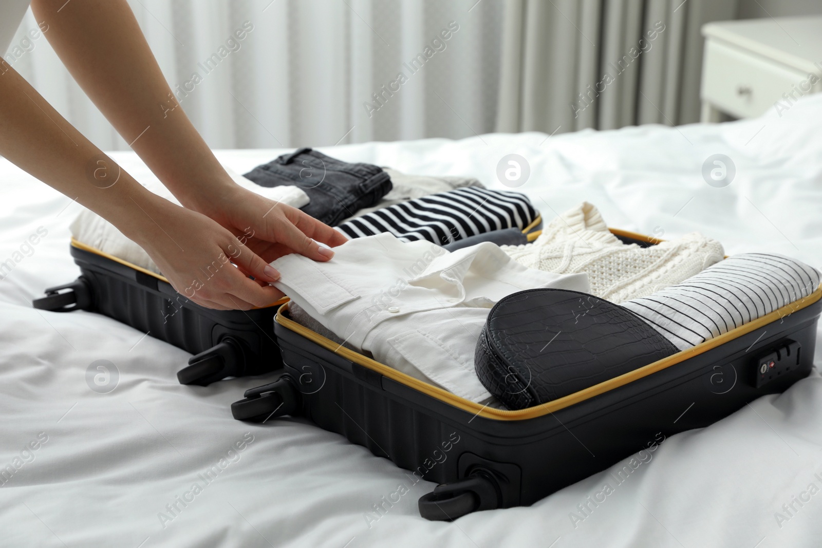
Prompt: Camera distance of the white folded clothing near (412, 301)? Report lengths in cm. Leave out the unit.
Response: 106.9

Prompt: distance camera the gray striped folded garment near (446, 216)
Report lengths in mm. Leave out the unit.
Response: 1366

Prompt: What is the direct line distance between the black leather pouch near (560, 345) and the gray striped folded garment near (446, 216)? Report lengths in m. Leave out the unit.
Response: 0.401

